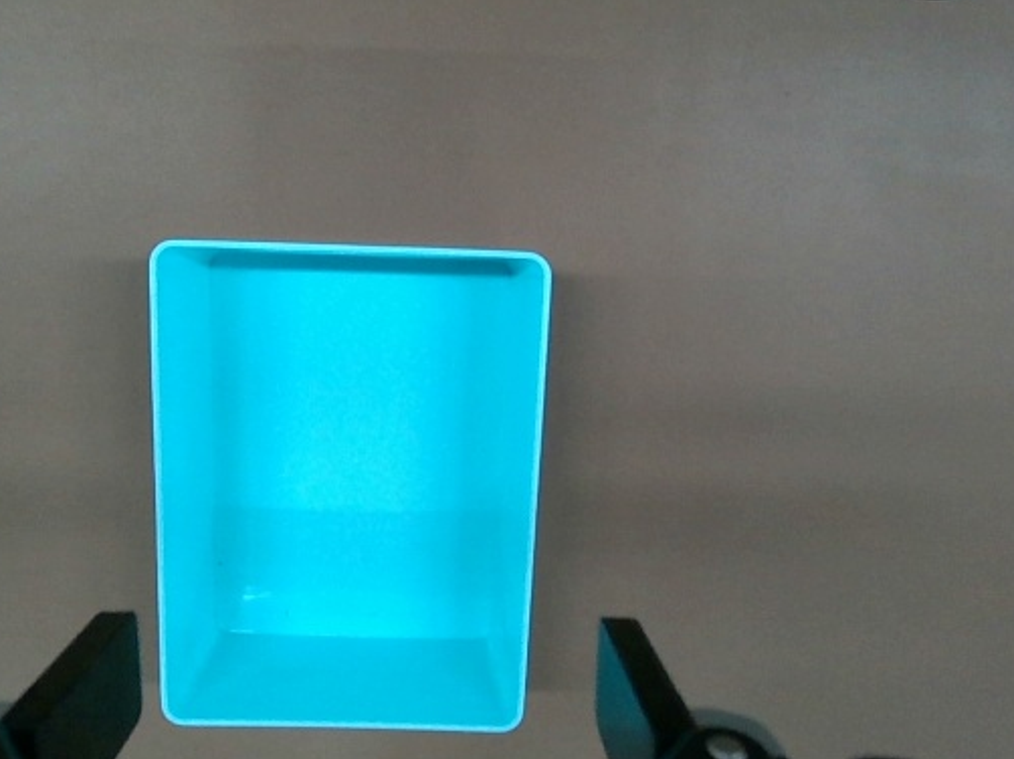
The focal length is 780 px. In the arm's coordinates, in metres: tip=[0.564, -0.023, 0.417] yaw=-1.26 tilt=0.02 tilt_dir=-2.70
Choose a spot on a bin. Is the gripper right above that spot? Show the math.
Bin: at (370, 711)
Going straight down, the gripper lands at: (405, 354)
Gap right in the image: about -0.025 m
Gap up in the image: about -0.224 m
Image right, in the arm's axes = (cos(yaw), sin(yaw)) = (cos(-1.26), sin(-1.26)) = (0.306, -0.952)
Image up, in the arm's axes = (-sin(yaw), cos(yaw)) = (0.952, 0.306)
Move = gap right * image right + gap up * image up = -0.025 * (0.306, -0.952) + (-0.224) * (0.952, 0.306) = (-0.221, -0.045) m
New position = tip + move = (0.564, -0.023) + (-0.221, -0.045) = (0.343, -0.068) m
Distance to move = sqrt((-0.221)^2 + (-0.045)^2) = 0.226 m
Lined up (within 0.02 m)? 0.226 >= 0.02, so no
